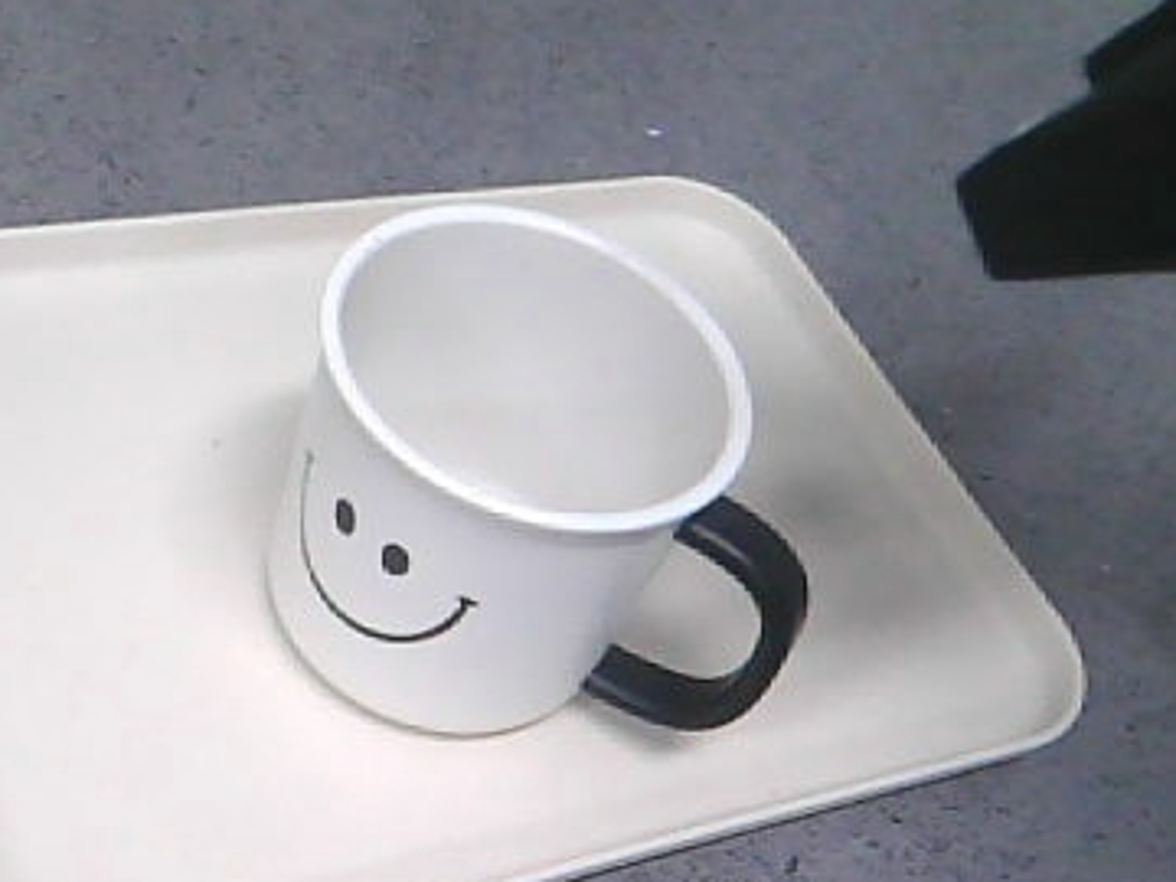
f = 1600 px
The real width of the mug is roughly 92 mm.
